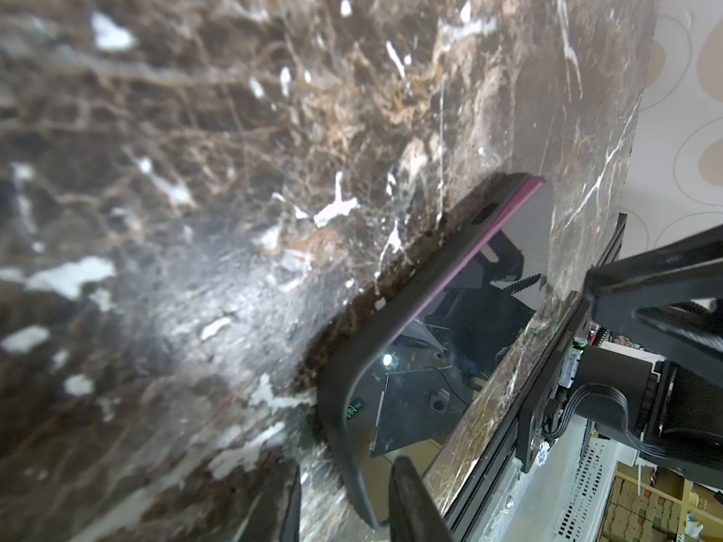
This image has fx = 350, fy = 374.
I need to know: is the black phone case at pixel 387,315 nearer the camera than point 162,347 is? No.
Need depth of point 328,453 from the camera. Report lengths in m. 0.107
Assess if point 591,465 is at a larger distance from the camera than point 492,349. Yes.
